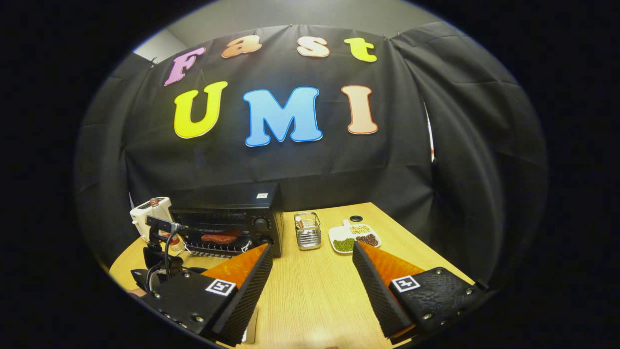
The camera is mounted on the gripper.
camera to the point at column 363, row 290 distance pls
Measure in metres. 0.248 metres
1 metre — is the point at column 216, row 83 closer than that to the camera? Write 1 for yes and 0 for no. 1
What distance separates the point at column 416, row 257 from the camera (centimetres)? 30.8 centimetres
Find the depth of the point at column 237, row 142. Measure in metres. 0.662 metres
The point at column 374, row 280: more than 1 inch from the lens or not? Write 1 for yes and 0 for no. 1
